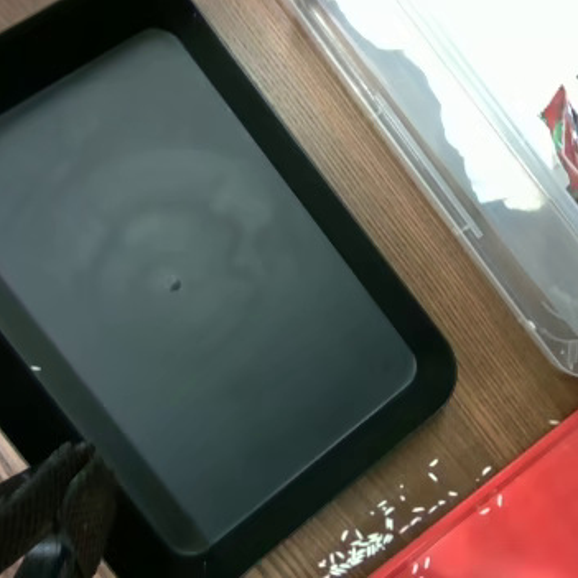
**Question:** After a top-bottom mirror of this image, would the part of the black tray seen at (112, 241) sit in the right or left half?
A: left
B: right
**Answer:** A

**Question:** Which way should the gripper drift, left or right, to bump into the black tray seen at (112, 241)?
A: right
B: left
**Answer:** B

